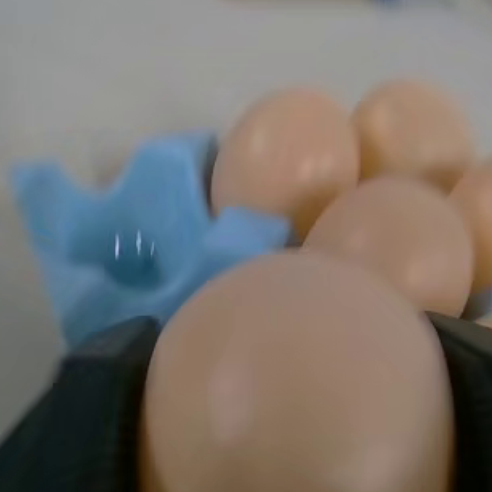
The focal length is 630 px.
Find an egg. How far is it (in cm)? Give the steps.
Pixel: (395, 226)
Endpoints: (337, 200), (471, 272)
Apparent size = √((471 - 337)² + (272 - 200)²) = 152 px
Real size ≈ 3.5 cm
Distance from the camera = focal length · real size / apparent size = 630 · 3.5 / 152 = 14.5 cm
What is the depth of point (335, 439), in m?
0.068
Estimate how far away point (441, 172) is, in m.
0.182
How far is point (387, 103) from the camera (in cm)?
19.1
